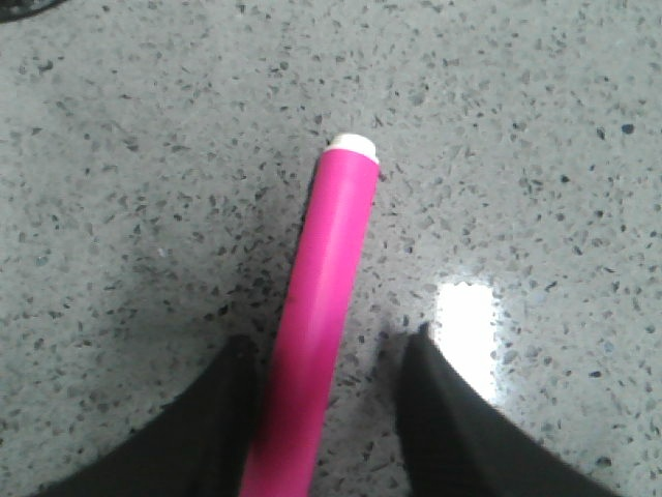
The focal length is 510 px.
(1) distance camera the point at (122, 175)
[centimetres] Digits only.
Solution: 14.1
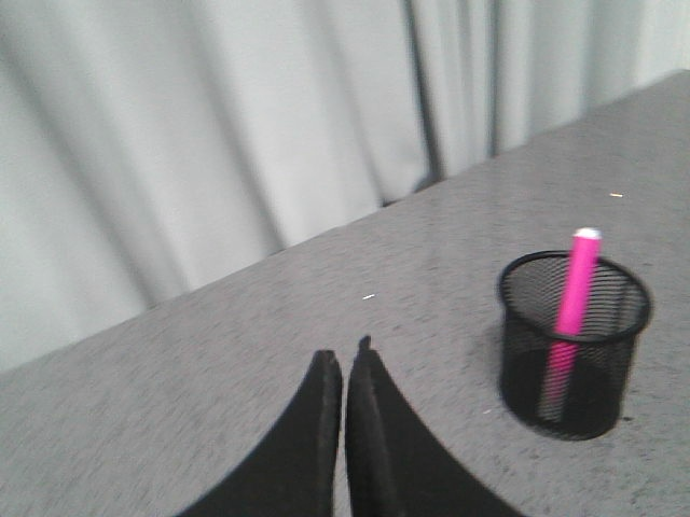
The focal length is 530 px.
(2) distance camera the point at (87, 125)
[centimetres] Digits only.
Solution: 44.3
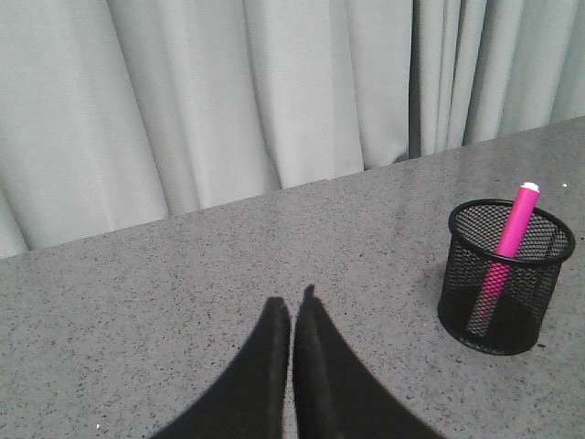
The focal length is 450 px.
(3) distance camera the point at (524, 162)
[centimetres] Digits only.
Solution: 64.9
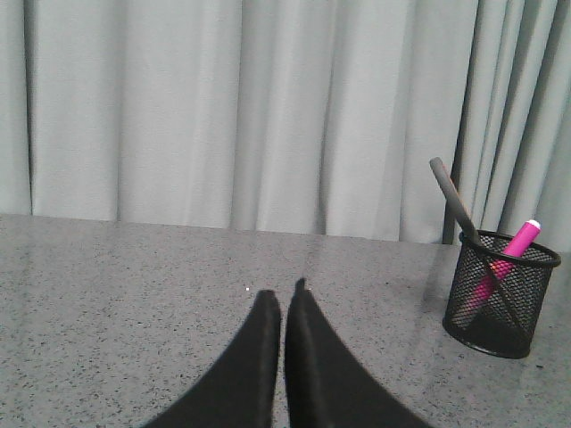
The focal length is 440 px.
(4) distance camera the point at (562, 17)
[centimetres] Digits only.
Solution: 71.5
